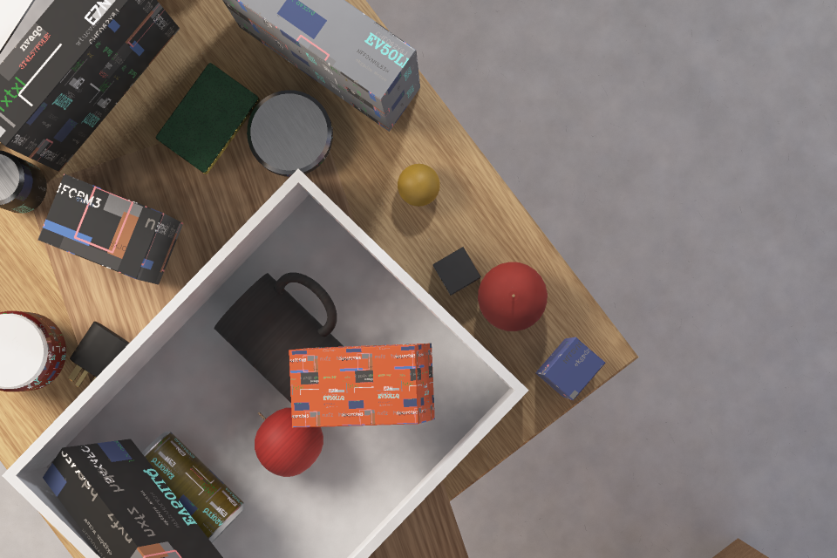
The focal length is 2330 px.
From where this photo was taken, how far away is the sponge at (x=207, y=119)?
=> Looks like 2.33 m.
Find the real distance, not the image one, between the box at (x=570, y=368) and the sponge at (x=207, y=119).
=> Around 0.47 m, point to point.
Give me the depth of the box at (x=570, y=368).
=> Roughly 2.14 m.
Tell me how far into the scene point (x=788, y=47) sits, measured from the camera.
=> Close to 3.17 m.
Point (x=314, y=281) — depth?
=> That's 2.27 m.
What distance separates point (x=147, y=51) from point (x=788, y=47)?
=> Roughly 1.16 m in a straight line.
